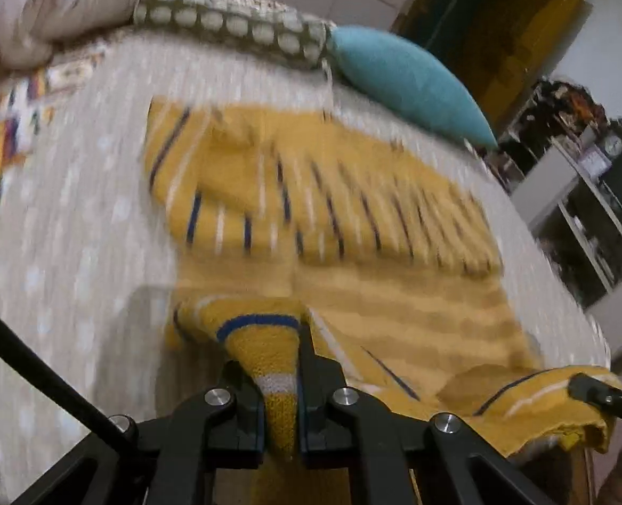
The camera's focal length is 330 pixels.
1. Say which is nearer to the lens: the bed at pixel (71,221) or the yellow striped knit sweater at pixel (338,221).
bed
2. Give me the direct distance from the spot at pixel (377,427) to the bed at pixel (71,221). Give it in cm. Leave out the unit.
25.4
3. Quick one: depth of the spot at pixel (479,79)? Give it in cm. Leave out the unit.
245.9
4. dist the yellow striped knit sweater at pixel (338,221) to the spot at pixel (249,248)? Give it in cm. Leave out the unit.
9.6
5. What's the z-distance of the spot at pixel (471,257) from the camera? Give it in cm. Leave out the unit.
38.9
